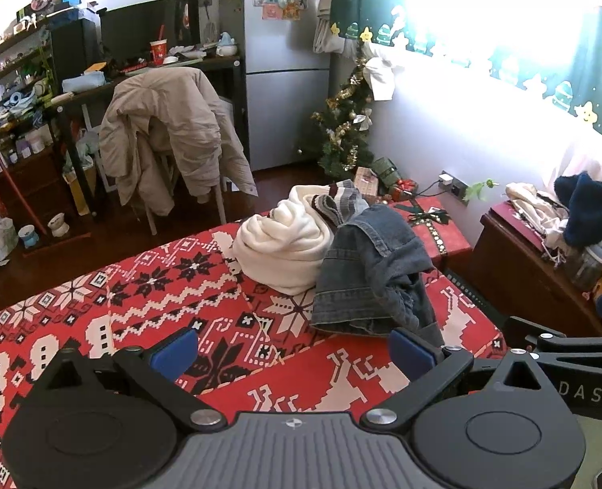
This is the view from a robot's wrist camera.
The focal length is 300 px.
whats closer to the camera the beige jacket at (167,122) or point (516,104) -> Point (516,104) is nearer the lens.
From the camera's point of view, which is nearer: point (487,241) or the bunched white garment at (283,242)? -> The bunched white garment at (283,242), it seems.
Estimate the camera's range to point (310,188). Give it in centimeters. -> The camera is 52.6 cm from point (310,188).
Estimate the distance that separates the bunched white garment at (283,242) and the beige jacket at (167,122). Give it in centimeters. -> Somewhere around 78.7 cm.
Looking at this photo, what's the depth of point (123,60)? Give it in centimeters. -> 126.3 cm from the camera.
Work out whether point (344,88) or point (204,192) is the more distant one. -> It would be point (344,88).
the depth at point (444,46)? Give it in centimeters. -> Roughly 77.2 cm from the viewpoint.
